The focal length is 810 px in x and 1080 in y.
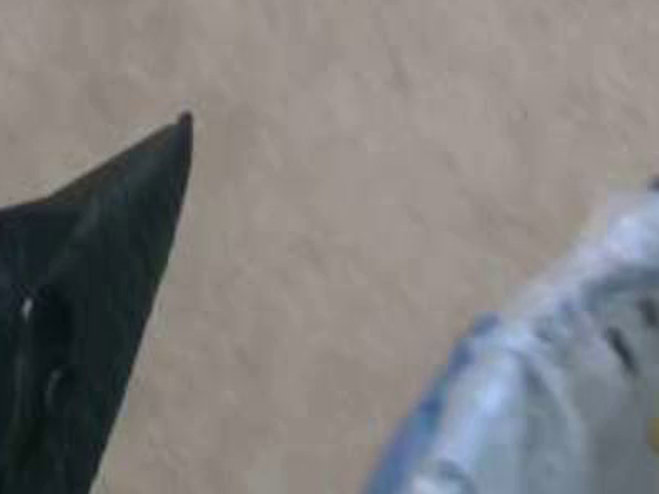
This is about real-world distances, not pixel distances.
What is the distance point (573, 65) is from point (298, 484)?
355mm

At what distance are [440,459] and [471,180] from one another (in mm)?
380

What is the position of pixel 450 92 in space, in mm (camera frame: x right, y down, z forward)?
(102, -97, 666)

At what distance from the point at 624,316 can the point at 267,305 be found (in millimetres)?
324

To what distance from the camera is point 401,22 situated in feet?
2.291

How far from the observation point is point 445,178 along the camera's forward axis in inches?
24.84

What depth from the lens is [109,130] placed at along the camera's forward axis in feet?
2.144

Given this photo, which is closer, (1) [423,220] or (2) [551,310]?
(2) [551,310]

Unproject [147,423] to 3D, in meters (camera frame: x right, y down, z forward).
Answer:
(-0.115, 0.084, 0.553)

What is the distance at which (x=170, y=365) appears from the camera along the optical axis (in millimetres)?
572

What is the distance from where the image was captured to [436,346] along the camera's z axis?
1.886 ft

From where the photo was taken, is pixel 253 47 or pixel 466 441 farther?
pixel 253 47

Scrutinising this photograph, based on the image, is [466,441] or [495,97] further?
[495,97]

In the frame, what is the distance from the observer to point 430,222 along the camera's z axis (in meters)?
0.617

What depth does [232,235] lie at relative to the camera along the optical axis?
2.007 feet

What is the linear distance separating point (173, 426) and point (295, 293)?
0.348 ft

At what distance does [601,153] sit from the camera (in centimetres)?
63.7

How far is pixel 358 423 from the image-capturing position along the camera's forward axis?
1.813ft

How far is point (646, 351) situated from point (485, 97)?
1.216 feet

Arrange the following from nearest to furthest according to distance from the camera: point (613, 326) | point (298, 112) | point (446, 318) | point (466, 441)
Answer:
point (466, 441), point (613, 326), point (446, 318), point (298, 112)

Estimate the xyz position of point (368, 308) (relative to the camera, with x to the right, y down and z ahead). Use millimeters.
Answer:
(30, 33, 588)

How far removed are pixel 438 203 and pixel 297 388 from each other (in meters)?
0.154

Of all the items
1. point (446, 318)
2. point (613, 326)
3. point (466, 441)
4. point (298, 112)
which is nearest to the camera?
point (466, 441)
